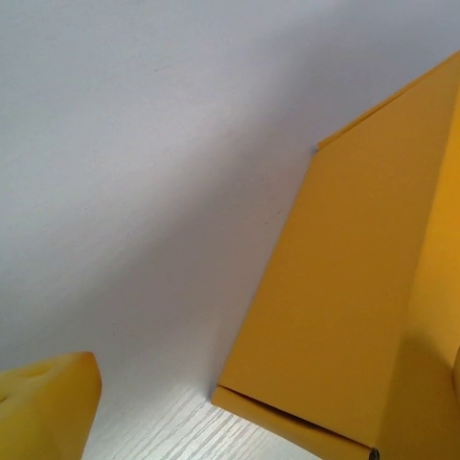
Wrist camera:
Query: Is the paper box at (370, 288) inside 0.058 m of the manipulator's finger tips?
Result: yep
